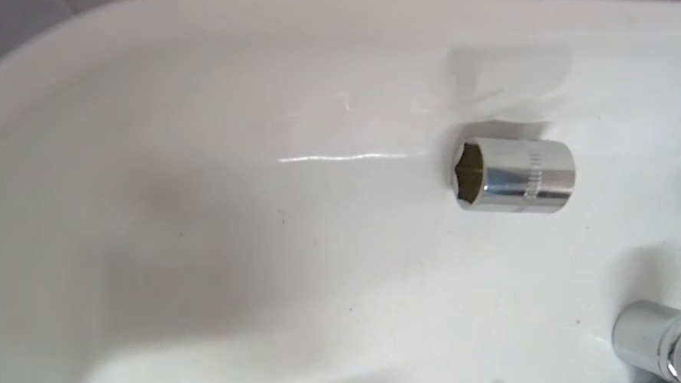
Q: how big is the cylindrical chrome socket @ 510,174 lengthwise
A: 0.030 m
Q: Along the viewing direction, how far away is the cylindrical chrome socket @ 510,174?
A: 0.123 m
